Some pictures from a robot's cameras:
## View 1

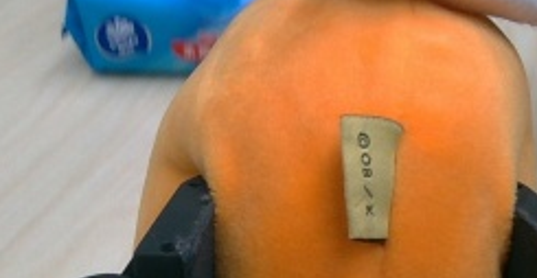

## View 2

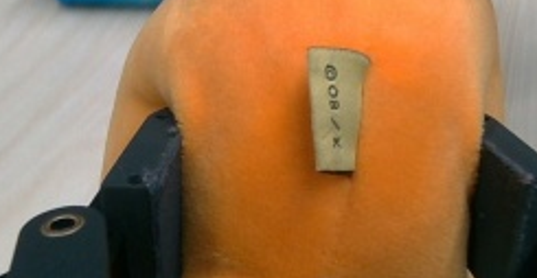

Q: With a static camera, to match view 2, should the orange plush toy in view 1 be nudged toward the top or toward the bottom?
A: toward the top
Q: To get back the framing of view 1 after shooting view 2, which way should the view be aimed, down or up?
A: up
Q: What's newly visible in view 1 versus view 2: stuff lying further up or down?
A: up
